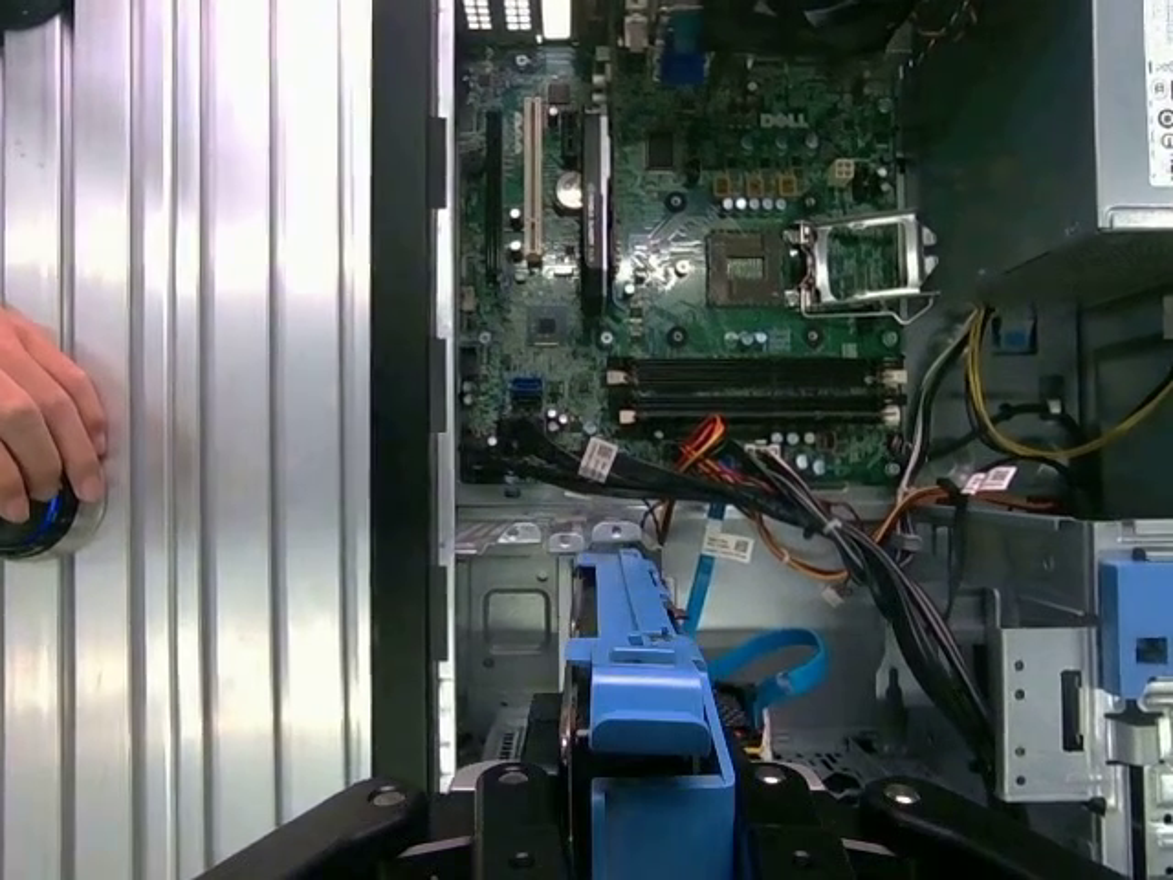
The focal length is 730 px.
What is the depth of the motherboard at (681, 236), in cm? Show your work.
Real size ≈ 20.9 cm
Edges: (681, 50), (681, 439)
Size in pixels = 439 - 50 = 389 px
Depth = focal length · real size / size in pixels = 730 · 20.9 / 389 = 39.2 cm
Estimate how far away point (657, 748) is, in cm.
11.2
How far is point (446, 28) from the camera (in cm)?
24.9
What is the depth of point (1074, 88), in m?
0.276
